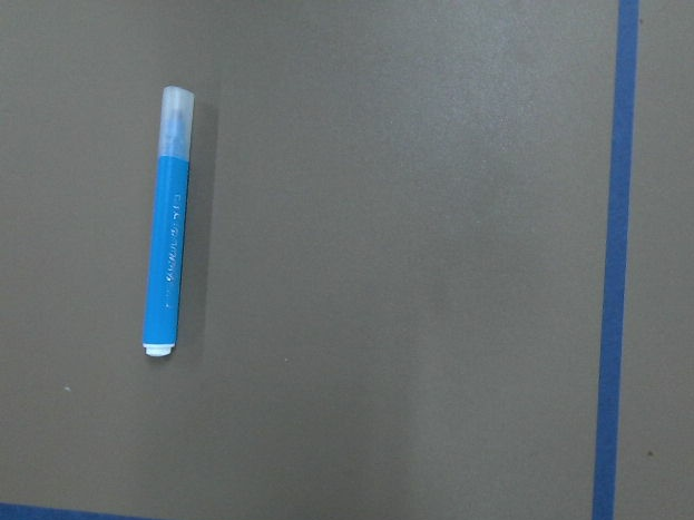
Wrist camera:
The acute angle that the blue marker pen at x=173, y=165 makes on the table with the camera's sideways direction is 87°.
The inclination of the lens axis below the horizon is 84°.
